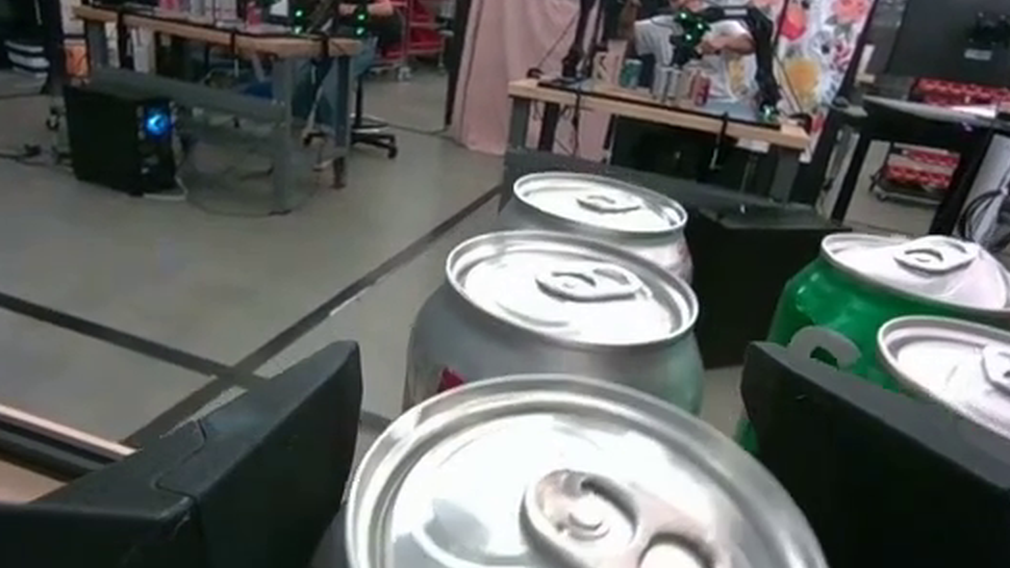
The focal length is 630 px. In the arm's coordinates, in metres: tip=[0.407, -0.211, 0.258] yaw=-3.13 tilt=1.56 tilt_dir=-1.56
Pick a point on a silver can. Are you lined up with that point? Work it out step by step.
Silver can: pixel (570, 516)
Going straight down, the gripper lands at: (570, 375)
Offset right in the image ≈ -0.004 m
Offset up in the image ≈ -0.040 m
Image right, in the arm's axes = (cos(yaw), sin(yaw)) = (cos(-3.13), sin(-3.13)) = (-1.000, -0.012)
Image up, in the arm's axes = (-sin(yaw), cos(yaw)) = (0.012, -1.000)
Move = offset right · image right + offset up · image up = -0.004 · (-1.000, -0.012) + (-0.040) · (0.012, -1.000) = (0.004, 0.040) m
New position = tip + move = (0.407, -0.211) + (0.004, 0.040) = (0.411, -0.171) m
Length of the move = √(0.004² + 0.040²) = 0.040 m
Lined up (within 0.02 m)? 0.040 ≥ 0.02, so no
